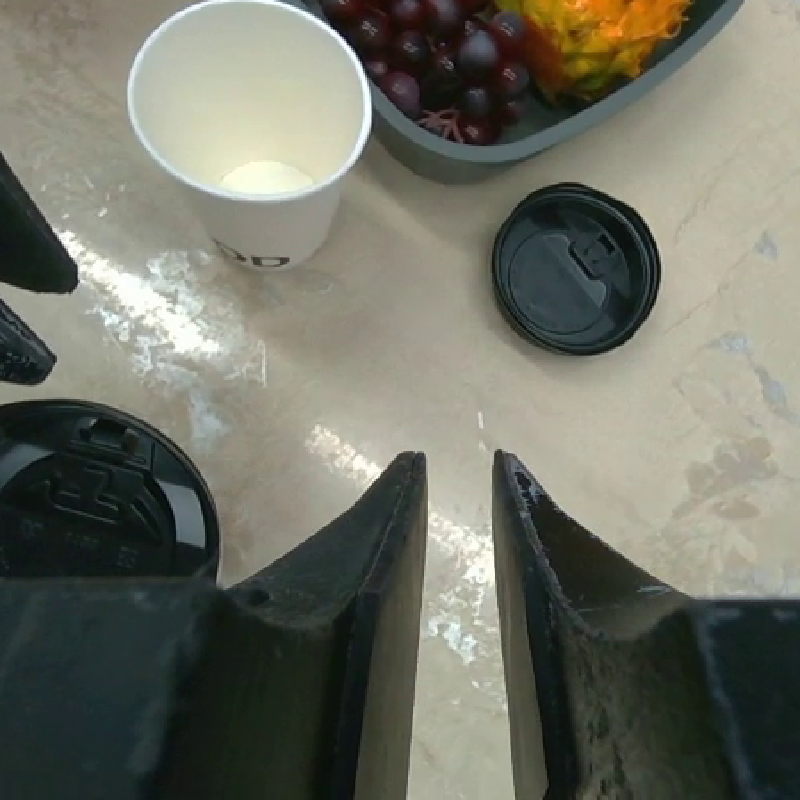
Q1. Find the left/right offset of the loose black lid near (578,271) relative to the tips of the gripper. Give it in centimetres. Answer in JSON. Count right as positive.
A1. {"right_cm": 6.3}

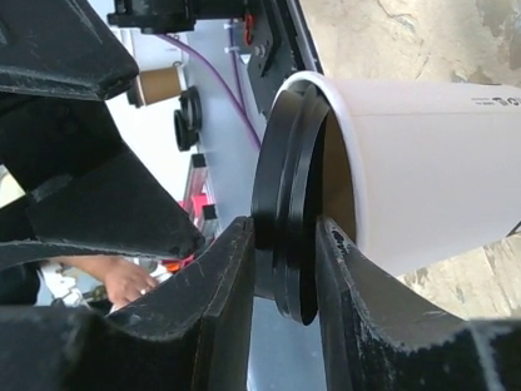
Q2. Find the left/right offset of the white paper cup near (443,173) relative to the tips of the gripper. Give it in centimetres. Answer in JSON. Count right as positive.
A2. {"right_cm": 5.0}

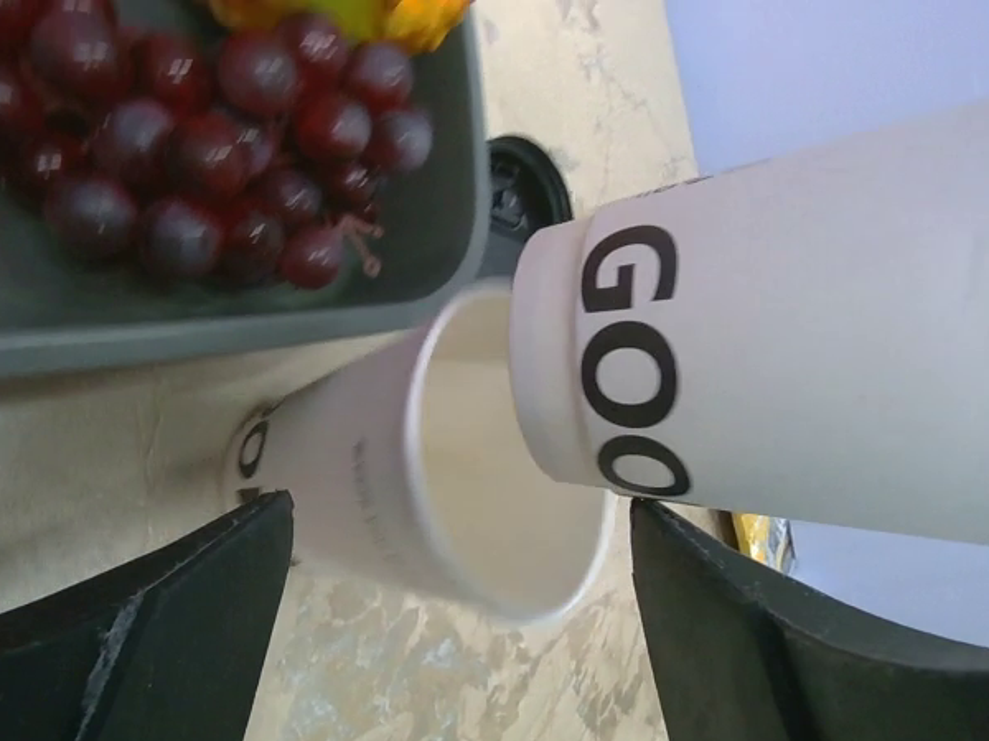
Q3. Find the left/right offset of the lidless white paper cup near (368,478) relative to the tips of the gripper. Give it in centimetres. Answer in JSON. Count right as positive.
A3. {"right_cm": -2.2}

